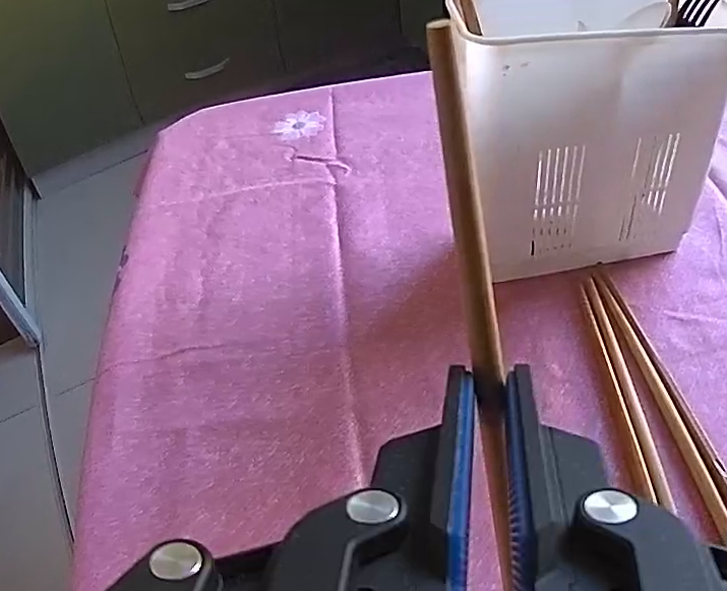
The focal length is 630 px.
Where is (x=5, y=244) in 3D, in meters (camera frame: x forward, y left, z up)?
(1.371, 0.900, 0.100)

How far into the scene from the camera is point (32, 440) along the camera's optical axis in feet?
3.875

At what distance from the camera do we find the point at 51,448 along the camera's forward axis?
45.85 inches

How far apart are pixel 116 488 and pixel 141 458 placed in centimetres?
2.2

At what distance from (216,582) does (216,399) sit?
0.264 m

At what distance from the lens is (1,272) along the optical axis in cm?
127.3

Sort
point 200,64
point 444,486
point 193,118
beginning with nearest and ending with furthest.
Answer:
point 444,486, point 193,118, point 200,64

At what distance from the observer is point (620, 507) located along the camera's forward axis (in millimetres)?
76

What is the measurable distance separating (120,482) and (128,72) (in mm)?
1596

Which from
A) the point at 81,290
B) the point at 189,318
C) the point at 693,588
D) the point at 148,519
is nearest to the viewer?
the point at 693,588

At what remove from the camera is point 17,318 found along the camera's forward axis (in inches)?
50.46

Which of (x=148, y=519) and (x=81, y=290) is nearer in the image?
(x=148, y=519)

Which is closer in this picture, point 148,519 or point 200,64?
point 148,519

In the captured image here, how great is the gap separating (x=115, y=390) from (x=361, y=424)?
146mm

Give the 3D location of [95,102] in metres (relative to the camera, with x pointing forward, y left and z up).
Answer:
(1.629, 0.795, 0.524)

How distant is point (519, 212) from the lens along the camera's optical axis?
1.022 ft

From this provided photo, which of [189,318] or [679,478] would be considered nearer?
[679,478]

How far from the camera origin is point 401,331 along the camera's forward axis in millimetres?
343

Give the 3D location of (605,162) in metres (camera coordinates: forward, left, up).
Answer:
(0.287, -0.119, 0.066)

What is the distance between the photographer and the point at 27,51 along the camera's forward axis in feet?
4.681

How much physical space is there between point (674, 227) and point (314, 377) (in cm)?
22.2

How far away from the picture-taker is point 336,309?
0.360 metres

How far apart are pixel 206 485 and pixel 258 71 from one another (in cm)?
170.5
